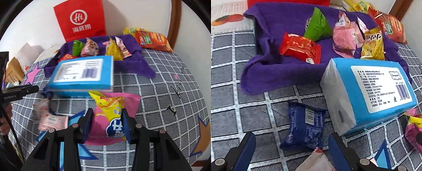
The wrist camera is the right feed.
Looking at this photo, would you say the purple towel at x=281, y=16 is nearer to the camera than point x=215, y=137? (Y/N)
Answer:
N.
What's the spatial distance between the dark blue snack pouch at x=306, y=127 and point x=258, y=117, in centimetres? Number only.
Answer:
6.0
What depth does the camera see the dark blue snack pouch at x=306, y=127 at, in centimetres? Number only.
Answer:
15.1
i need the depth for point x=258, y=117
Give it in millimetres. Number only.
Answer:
156
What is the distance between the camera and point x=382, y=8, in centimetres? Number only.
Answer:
56.7
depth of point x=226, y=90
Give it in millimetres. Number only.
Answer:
160
